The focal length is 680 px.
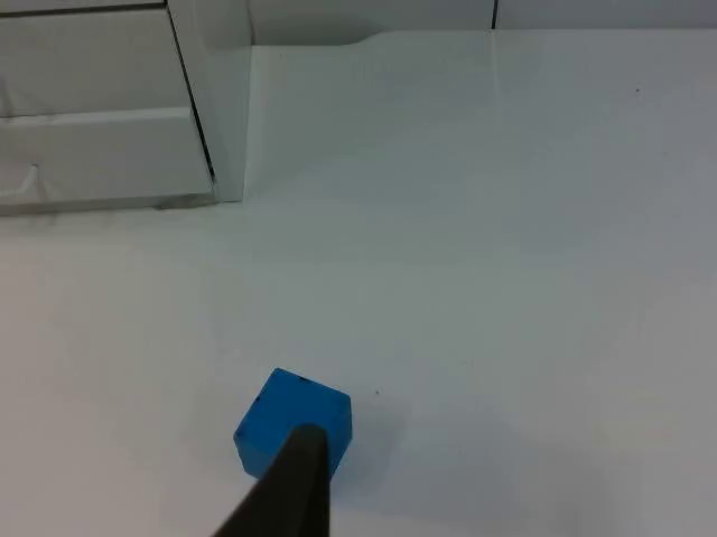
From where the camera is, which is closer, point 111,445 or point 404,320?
point 111,445

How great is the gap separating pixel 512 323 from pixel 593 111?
0.840 feet

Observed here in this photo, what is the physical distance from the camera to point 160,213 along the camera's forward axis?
0.563 m

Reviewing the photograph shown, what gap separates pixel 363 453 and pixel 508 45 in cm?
46.5

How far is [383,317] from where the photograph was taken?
0.486 m

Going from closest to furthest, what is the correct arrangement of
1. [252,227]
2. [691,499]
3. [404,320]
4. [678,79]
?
[691,499] < [404,320] < [252,227] < [678,79]

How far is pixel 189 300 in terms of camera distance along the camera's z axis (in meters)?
0.504

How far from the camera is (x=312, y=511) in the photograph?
9.2cm

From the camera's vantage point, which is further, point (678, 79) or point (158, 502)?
point (678, 79)

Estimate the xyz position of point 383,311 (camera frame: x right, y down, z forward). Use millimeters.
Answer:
(19, 17, 489)

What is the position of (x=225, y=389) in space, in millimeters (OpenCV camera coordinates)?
(-87, 68, 454)

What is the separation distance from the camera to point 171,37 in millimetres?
448

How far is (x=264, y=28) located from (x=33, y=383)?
0.431 m

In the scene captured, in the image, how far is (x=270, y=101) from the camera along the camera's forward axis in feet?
2.143

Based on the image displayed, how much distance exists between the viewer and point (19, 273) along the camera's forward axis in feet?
1.732

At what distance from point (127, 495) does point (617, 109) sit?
0.514m

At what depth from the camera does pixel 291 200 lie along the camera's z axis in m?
0.566
